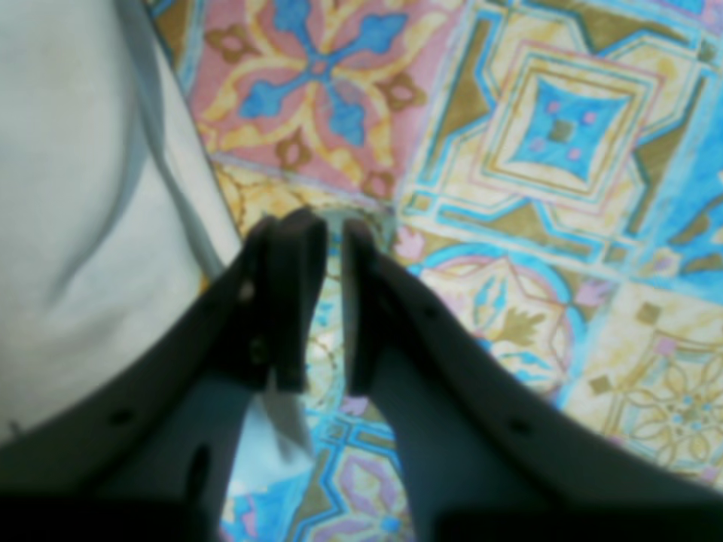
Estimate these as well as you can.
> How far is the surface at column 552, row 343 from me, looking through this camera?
Measured from the camera, the surface at column 552, row 343 is 17.0 cm away.
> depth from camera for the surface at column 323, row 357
The surface at column 323, row 357 sits 17.0 cm from the camera.
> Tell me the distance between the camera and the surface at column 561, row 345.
The depth of the surface at column 561, row 345 is 17.0 cm.
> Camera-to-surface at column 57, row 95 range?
The surface at column 57, row 95 is at a depth of 13.9 cm.
